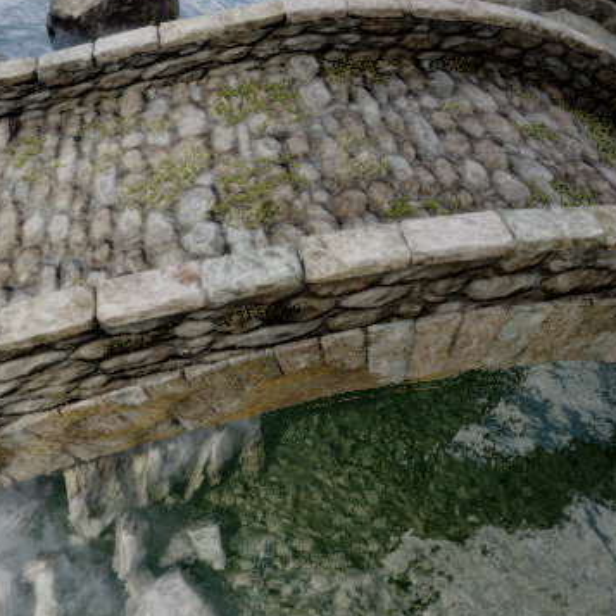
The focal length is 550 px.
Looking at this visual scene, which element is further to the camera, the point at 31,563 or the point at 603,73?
the point at 603,73

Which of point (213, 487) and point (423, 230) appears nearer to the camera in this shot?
point (423, 230)

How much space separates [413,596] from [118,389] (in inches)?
190

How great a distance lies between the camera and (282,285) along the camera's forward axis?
12.3 feet

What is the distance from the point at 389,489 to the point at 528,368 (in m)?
3.80

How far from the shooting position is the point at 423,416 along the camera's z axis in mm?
8921

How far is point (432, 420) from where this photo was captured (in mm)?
8928

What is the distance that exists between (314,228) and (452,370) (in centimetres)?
177

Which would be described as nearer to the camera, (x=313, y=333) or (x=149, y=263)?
(x=313, y=333)

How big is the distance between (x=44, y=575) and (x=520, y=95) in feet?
24.5

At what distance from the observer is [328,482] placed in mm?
7747

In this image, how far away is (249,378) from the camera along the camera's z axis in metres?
4.62

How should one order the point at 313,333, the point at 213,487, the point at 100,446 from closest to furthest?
1. the point at 313,333
2. the point at 100,446
3. the point at 213,487

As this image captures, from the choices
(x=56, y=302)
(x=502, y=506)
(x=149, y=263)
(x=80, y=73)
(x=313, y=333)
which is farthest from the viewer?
(x=502, y=506)

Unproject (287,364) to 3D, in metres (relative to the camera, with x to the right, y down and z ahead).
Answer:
(-0.19, 0.45, 4.55)

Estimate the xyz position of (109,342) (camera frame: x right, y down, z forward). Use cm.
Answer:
(-144, 24, 391)

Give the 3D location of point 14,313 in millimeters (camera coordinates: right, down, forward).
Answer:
(-2061, 30, 3730)

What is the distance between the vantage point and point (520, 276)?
4273 mm

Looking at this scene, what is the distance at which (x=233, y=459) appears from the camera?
23.7 feet

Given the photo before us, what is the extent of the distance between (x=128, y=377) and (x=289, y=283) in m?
1.59

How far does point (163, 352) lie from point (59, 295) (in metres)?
0.87

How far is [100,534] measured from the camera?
6.09 m

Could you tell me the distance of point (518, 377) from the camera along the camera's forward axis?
9.97 m
